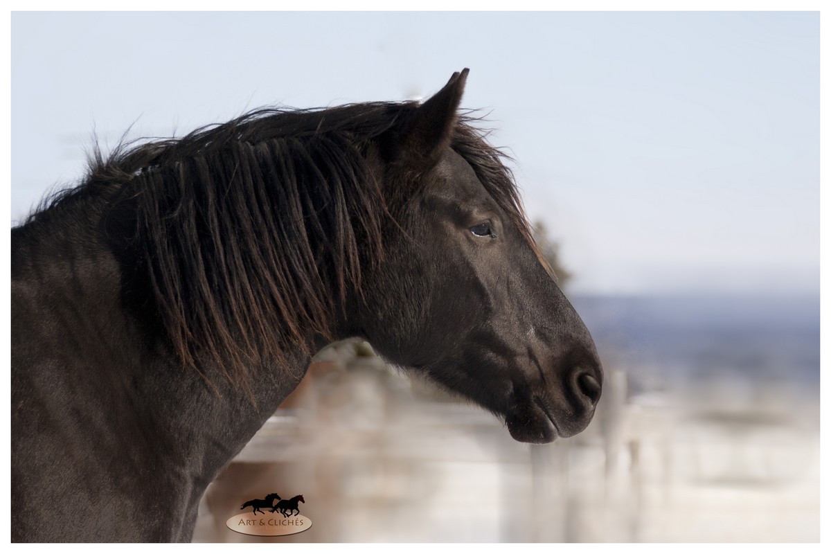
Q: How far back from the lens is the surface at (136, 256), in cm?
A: Estimated at 143.9cm.
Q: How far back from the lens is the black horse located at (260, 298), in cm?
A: Estimated at 145.3cm.
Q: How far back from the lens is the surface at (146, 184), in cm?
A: Estimated at 148.1cm.
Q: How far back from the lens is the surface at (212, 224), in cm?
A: Estimated at 144.4cm.
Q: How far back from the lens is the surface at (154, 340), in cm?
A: Estimated at 142.6cm.
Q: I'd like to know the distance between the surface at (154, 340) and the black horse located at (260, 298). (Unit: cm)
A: About 18.5cm.
